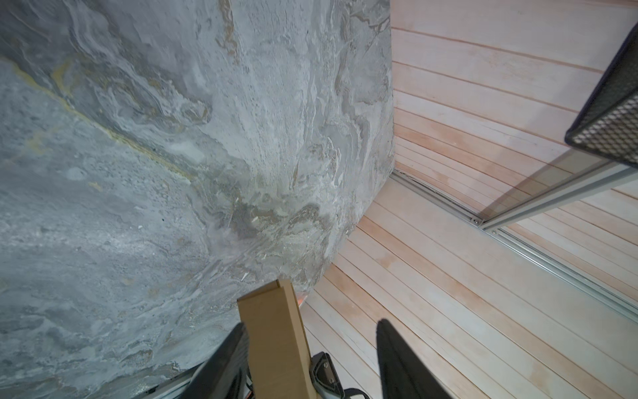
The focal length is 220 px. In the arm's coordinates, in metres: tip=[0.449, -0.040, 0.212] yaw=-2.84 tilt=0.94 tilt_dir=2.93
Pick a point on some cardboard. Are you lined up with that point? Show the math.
Cardboard: at (269, 309)
Spot straight below the gripper: (123, 144)
Error right in the picture ≈ 0.007 m
Error up in the picture ≈ -0.142 m
Picture right, in the arm's axes = (cos(yaw), sin(yaw)) = (cos(-2.84), sin(-2.84)) = (-0.955, -0.297)
Picture up, in the arm's axes = (-sin(yaw), cos(yaw)) = (0.297, -0.955)
Move = error right × picture right + error up × picture up = 0.007 × (-0.955, -0.297) + (-0.142) × (0.297, -0.955) = (-0.049, 0.134) m
New position = tip + move = (0.449, -0.040) + (-0.049, 0.134) = (0.400, 0.094) m
Length of the move = √((-0.049)² + 0.134²) = 0.143 m
Lined up (within 0.02 m)? 0.143 ≥ 0.02, so no
